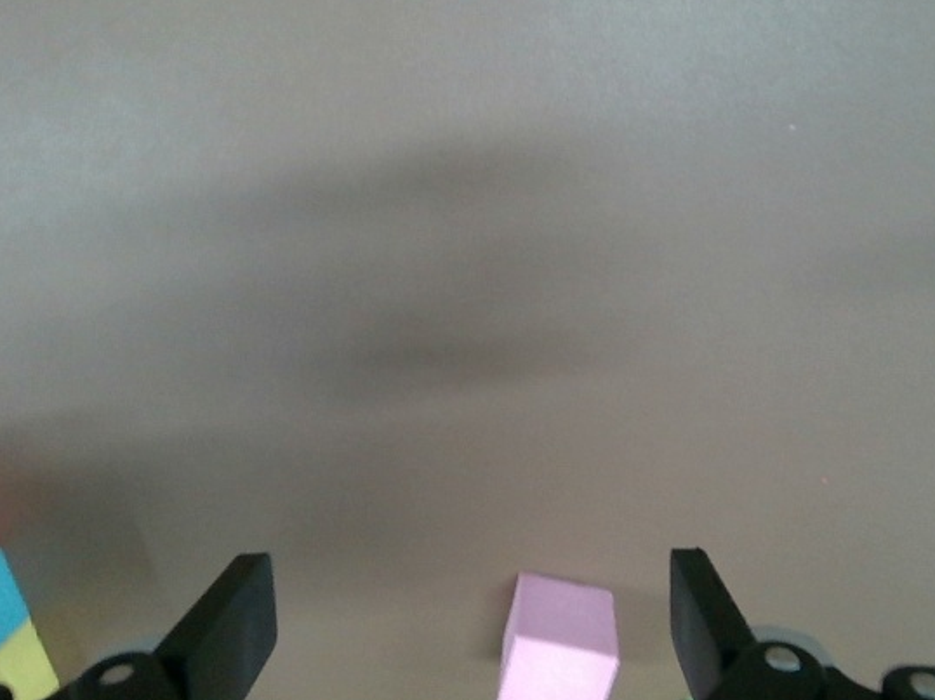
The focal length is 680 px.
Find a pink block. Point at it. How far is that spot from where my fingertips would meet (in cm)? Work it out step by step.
Where the fingertips would meet: pixel (474, 556), depth ≈ 16.4 cm
Pink block: pixel (558, 669), depth ≈ 40.1 cm
Ahead = object depth - fingertip depth = 40.1 - 16.4 = 23.7 cm
Right of the fingertips ≈ 3.5 cm
Down from the fingertips ≈ 15.5 cm
Total distance = √(ahead² + right² + down²) = √(23.7² + 3.5² + 15.5²) = 28.5 cm
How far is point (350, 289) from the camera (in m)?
0.391
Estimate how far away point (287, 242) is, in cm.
38.4
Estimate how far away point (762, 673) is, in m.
0.100
